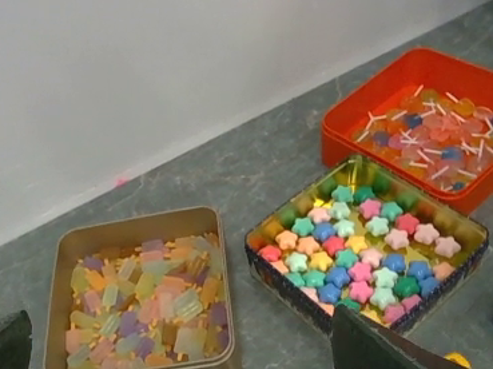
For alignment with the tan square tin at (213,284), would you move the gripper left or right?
Right.
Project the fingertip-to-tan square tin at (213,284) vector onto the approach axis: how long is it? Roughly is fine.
25 centimeters.
